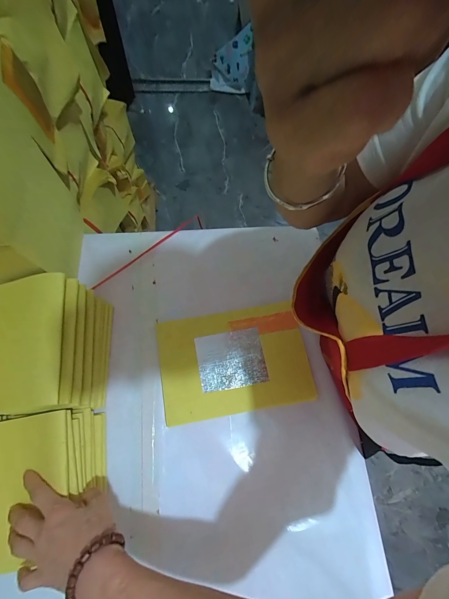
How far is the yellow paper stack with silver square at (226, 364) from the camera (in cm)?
43.9
